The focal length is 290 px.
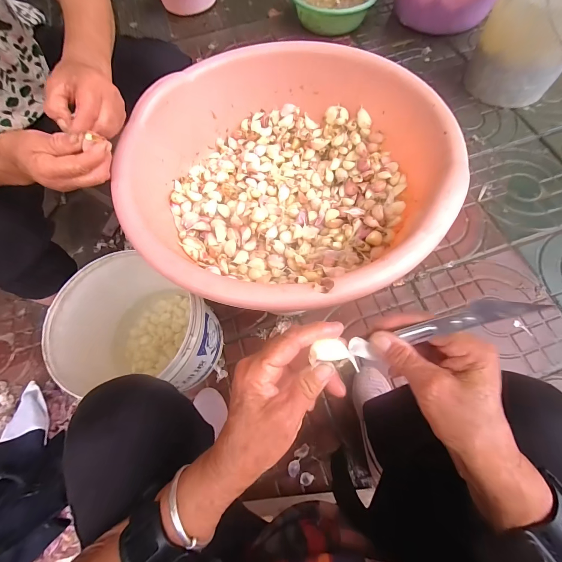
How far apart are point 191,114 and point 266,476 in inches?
27.81

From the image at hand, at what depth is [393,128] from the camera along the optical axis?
1.594 ft

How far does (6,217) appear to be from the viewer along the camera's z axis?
41.7cm

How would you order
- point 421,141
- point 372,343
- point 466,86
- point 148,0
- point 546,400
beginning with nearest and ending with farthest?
1. point 372,343
2. point 546,400
3. point 421,141
4. point 466,86
5. point 148,0

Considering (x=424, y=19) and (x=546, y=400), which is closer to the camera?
(x=546, y=400)

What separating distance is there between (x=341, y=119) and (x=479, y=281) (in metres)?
0.549

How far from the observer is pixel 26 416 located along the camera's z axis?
2.056ft

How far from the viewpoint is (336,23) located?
3.626ft

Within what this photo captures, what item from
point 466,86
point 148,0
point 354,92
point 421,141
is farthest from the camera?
point 148,0

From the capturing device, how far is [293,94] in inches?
21.22

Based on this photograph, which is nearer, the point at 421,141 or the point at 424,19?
the point at 421,141

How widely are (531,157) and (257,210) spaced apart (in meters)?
0.947

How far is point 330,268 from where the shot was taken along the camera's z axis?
43.1 centimetres

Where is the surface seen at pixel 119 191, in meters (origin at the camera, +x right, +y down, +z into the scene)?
(-0.209, -0.115, 0.376)

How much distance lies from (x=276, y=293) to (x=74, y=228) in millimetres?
928

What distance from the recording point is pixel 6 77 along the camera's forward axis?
490 millimetres

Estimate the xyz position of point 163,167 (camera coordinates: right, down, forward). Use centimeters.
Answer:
(-19.3, -18.8, 48.0)

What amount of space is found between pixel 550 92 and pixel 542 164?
1.161 feet

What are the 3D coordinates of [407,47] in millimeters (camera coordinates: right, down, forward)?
(494, -915, 1138)

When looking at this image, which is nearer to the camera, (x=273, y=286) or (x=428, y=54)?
(x=273, y=286)

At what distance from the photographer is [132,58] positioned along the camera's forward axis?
49.8 cm

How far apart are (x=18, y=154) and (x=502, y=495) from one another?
0.538 meters

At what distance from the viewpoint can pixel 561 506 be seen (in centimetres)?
19.2
